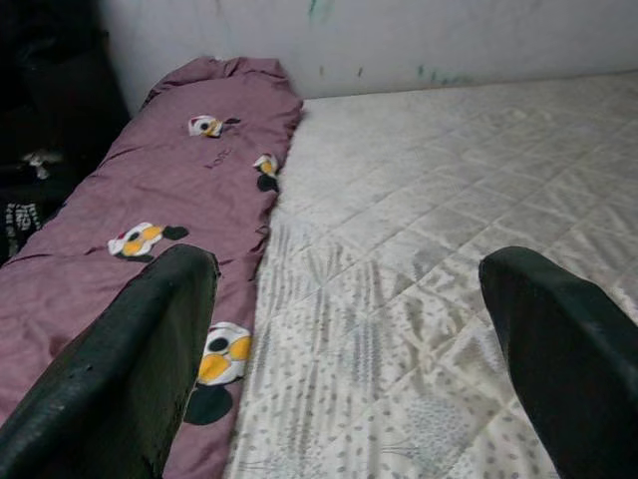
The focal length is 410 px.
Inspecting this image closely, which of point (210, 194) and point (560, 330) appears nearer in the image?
point (560, 330)

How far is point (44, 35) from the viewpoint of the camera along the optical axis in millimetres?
938

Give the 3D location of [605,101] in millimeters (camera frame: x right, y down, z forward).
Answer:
(711, -331, 1012)

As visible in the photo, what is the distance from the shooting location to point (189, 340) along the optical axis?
0.083 meters

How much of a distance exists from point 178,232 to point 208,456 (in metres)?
0.412

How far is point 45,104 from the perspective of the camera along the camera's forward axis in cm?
101.0

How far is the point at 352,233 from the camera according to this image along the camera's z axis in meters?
0.687

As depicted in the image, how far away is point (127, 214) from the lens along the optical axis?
0.785 meters

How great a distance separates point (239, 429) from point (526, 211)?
55.8 centimetres

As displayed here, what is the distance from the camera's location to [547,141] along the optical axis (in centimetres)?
87.9

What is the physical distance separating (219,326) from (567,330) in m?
0.497

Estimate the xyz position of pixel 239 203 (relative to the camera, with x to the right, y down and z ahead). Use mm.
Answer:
(-149, -59, 760)

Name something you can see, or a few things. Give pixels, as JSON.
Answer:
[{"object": "white wall", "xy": [399, 36]}]

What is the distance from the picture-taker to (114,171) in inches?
36.70

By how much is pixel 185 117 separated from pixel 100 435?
1.117 metres

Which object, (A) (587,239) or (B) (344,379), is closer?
(B) (344,379)

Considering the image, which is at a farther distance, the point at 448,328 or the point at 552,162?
the point at 552,162

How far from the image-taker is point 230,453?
41.6cm
